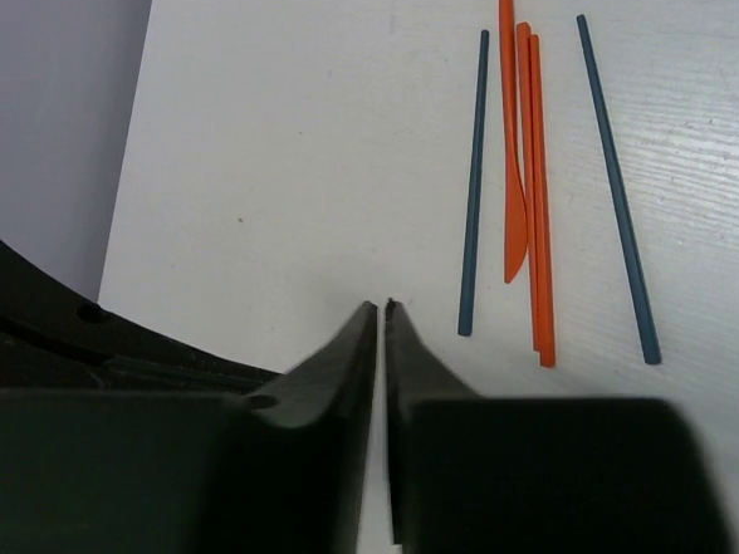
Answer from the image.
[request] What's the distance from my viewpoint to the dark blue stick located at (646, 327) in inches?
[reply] 9.5
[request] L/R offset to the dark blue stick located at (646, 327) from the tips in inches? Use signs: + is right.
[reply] 5.0
